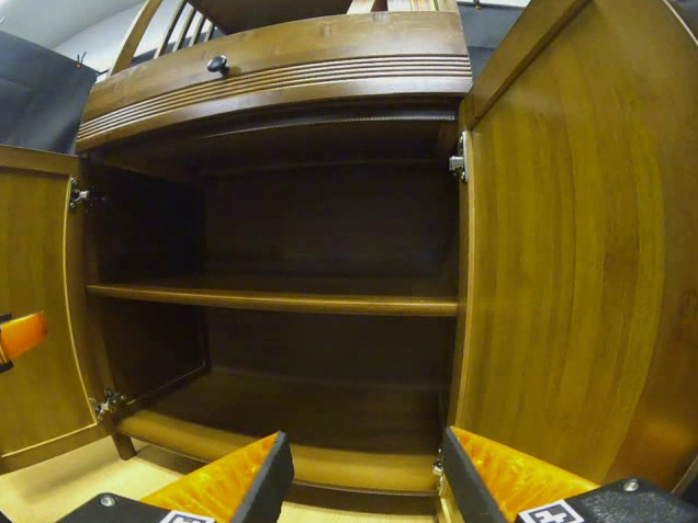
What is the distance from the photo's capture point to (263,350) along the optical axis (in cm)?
81.4

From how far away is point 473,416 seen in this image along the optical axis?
0.265 metres

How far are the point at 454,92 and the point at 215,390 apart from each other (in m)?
0.783

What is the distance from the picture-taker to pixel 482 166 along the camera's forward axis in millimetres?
272

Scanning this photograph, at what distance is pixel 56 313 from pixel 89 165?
0.276 meters

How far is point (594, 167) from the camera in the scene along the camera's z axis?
0.113 metres

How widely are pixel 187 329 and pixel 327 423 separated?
416mm

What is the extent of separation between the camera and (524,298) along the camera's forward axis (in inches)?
7.46

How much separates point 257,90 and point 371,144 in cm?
19.0

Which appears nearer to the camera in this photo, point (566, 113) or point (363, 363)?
point (566, 113)

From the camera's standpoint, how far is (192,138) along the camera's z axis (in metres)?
0.403

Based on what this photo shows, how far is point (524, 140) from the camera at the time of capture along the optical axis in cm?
18.2

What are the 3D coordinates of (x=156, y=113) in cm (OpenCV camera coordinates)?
(-25.8, -22.7, 38.0)

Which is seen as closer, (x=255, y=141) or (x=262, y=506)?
(x=262, y=506)

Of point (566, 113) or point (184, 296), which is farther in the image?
point (184, 296)

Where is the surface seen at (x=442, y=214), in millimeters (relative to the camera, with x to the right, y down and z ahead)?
(197, -113, 712)

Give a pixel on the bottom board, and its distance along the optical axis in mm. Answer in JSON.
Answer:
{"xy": [296, 415], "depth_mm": 621}

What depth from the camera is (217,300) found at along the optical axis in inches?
15.43
